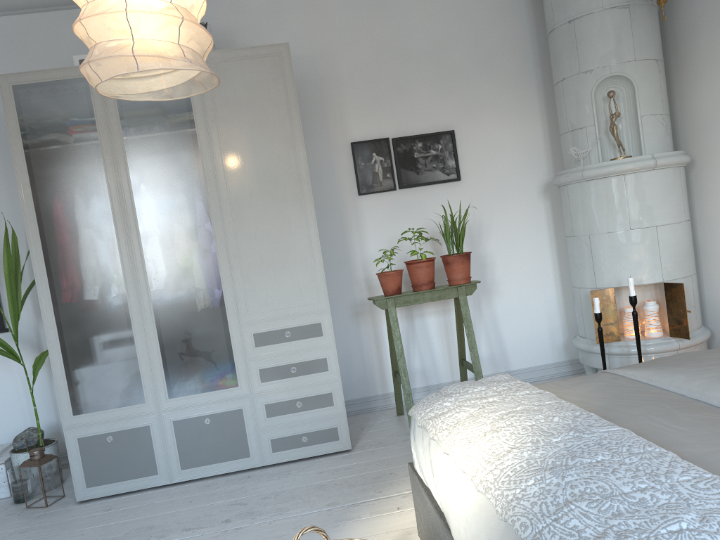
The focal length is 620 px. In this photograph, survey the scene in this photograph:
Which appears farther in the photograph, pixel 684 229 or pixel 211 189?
pixel 684 229

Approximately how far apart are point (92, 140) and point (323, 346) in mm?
3827

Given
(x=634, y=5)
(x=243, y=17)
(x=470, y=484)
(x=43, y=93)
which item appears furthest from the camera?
(x=43, y=93)

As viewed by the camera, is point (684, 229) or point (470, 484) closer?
point (470, 484)

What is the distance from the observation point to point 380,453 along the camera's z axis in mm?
3255

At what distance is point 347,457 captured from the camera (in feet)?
10.7

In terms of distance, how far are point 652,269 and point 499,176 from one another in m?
1.16

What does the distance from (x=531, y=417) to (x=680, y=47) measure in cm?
311

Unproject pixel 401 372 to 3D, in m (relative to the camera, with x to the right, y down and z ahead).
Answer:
(0.23, 0.51, 3.52)

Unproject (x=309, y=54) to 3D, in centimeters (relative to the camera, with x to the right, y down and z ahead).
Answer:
(-32, -144, 396)

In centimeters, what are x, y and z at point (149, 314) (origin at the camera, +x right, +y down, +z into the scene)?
(-108, 17, 319)

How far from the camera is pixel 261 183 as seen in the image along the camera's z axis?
3229mm

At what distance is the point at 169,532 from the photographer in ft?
8.78

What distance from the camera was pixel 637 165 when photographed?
135 inches

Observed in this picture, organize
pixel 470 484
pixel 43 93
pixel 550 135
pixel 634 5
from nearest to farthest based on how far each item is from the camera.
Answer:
pixel 470 484
pixel 634 5
pixel 550 135
pixel 43 93

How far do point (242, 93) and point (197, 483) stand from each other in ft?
6.63

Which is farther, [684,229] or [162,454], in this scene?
[684,229]

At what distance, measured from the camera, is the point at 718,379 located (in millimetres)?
1724

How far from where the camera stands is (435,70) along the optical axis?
13.3 ft

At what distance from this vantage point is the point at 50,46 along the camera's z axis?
3756mm

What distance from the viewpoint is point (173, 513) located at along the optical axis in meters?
2.88

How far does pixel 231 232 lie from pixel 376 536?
1660 millimetres

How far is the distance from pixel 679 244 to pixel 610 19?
1.31 meters
